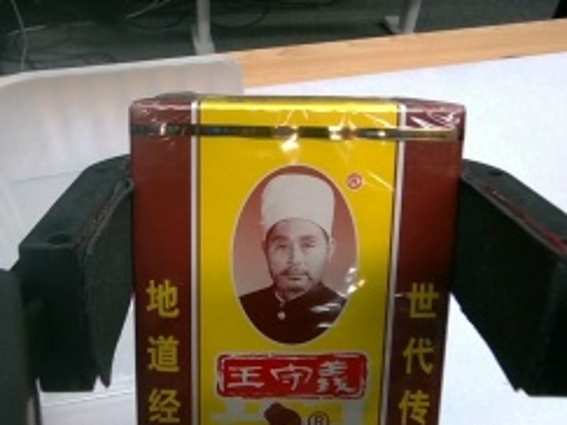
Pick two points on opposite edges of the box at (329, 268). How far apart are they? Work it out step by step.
True span ≈ 5.2 cm
Edge pixels: (136, 268), (449, 268)
Span in the image = 449 − 136 = 313 px
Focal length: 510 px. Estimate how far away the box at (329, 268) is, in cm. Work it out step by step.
Distance = focal length × true span / span in the image = 510 × 5.2 / 313 = 8.5 cm
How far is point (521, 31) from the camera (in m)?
0.513
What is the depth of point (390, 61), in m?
0.456
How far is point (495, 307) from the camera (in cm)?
7.5
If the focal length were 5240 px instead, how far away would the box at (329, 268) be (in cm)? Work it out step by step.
Distance = focal length × true span / span in the image = 5240 × 5.2 / 313 = 87.1 cm
